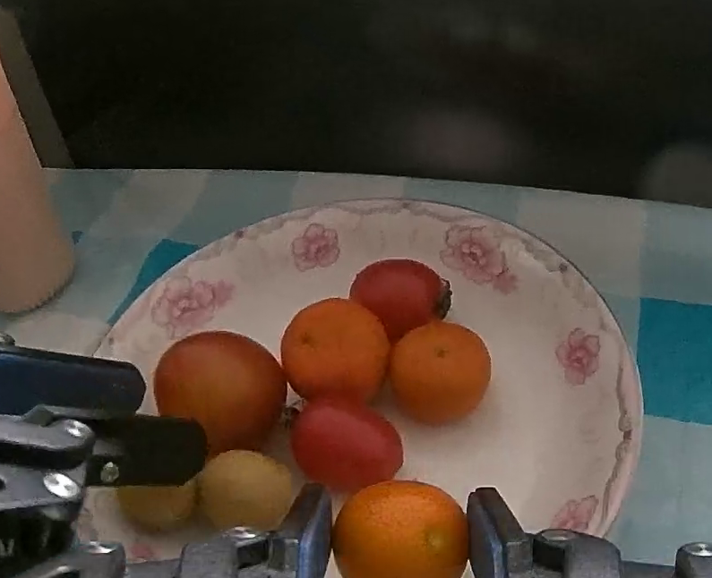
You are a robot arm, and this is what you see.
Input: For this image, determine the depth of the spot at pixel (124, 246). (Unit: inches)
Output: Estimated at 12.4 inches.
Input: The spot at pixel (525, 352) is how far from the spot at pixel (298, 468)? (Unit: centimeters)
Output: roughly 8.2 centimeters
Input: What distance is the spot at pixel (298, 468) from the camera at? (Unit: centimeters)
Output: Around 19.9 centimeters.
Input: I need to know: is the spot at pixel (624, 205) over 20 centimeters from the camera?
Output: Yes.
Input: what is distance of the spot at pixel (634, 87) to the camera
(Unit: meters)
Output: It's roughly 0.231 meters from the lens.
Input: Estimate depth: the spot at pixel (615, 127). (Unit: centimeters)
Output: Close to 24.7 centimeters.
